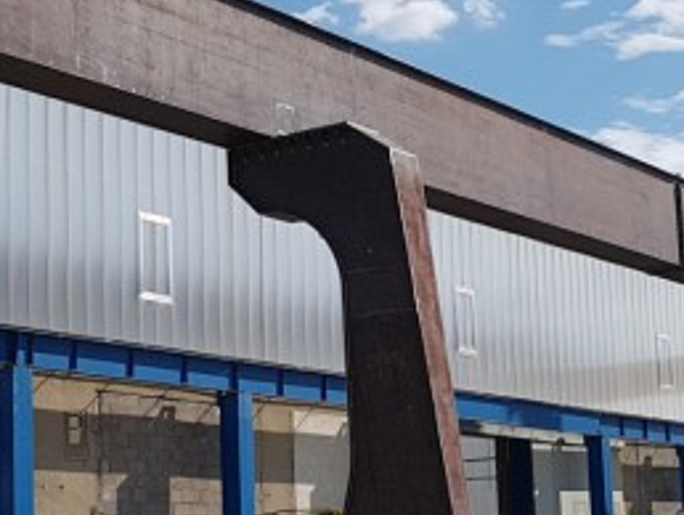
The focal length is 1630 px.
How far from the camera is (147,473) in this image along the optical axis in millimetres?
25728

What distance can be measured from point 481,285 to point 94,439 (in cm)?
1117

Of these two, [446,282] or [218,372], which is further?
[446,282]

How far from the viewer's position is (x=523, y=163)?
659 inches

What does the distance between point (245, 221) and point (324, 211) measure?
14269mm

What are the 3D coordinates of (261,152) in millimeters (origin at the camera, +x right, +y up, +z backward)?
(-703, 912, -14262)

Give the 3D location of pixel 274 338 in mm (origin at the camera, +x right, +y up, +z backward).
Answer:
(-1181, -1418, -28585)

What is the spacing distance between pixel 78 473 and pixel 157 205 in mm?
4684

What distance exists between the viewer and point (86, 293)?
2507 cm

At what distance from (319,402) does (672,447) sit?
14.4m

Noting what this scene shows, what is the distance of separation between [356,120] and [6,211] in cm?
1057

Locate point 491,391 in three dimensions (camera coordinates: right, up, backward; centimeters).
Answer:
(309, -277, -3354)

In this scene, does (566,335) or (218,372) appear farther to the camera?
(566,335)

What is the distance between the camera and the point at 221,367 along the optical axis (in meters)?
24.4

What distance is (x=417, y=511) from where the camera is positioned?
1362cm

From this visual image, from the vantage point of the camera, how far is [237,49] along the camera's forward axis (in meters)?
13.8

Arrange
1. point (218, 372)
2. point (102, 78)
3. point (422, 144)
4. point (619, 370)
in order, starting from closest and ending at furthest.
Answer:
point (102, 78)
point (422, 144)
point (218, 372)
point (619, 370)

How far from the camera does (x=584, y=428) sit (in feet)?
109

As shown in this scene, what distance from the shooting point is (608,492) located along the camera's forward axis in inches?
1326

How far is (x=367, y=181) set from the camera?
13971 mm

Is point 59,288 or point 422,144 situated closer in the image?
point 422,144

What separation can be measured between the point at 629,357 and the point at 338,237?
87.1 feet

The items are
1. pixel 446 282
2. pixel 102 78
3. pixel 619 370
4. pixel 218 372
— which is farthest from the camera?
pixel 619 370
